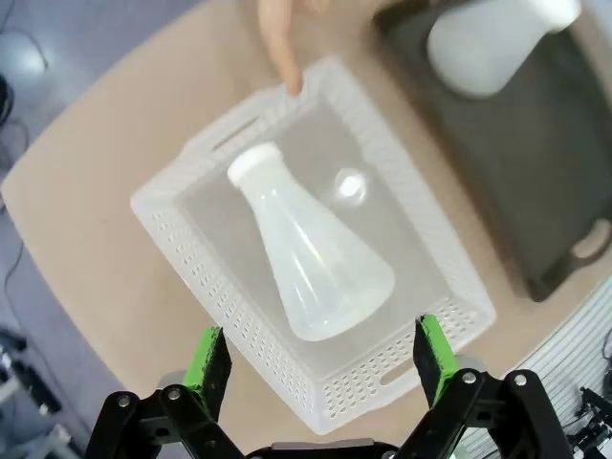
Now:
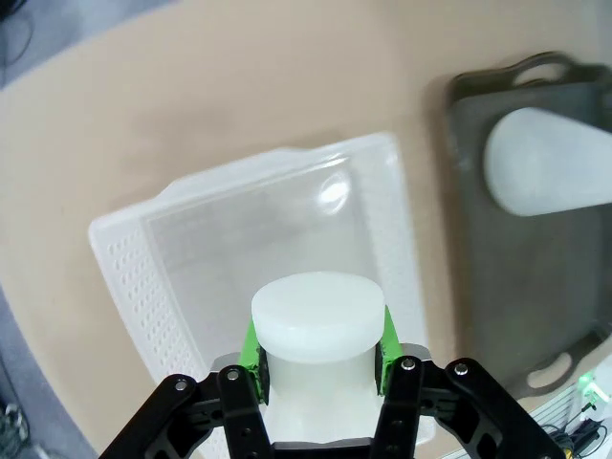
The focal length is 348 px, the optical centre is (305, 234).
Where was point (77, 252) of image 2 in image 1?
[127, 249]
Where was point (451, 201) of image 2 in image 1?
[425, 102]
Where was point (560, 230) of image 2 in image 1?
[539, 101]
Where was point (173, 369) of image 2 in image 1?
[231, 314]
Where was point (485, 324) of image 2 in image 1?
[504, 205]
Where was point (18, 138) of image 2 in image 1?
[54, 174]
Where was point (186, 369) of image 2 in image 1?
[245, 318]
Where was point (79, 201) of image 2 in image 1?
[119, 204]
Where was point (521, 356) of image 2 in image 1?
[555, 230]
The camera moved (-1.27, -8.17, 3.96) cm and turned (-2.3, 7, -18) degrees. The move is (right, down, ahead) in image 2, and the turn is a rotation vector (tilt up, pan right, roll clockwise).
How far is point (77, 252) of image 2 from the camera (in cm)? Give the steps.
In image 1: (127, 249)
Lens distortion: too large to triangulate
Depth by eye ≈ 28.0 cm
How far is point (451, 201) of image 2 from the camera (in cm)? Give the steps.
In image 1: (425, 102)
Lens distortion: too large to triangulate
Depth by eye ≈ 30.5 cm
